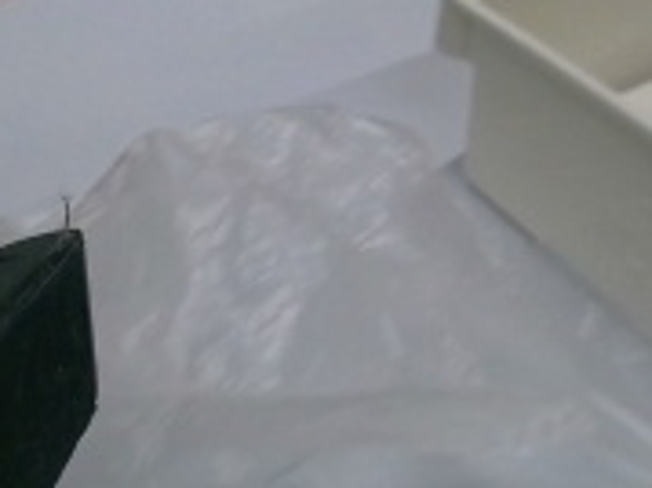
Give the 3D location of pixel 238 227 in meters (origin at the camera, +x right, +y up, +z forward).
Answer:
(-0.033, 0.006, 0.296)

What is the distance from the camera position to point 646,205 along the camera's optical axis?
24.0cm

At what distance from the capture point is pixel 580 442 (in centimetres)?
23.9

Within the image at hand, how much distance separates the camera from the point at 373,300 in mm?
275

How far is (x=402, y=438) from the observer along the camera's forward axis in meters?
0.238

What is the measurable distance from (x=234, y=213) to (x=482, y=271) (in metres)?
0.095

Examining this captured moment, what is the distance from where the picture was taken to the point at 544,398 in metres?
0.249

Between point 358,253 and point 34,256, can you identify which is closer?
point 34,256

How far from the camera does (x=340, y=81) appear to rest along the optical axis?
0.369 metres

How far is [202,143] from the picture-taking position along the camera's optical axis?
33.2cm

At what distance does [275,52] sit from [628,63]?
0.548ft

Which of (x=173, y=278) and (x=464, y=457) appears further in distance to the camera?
(x=173, y=278)

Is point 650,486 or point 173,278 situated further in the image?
point 173,278

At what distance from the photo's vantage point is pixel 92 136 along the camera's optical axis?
333 mm

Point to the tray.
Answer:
(606,154)

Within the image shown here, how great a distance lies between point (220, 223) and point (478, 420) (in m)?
0.119

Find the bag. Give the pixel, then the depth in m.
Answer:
(333, 391), 0.248 m

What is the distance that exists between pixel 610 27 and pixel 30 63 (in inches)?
10.42

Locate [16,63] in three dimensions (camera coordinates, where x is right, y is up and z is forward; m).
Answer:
(-0.145, 0.085, 0.367)
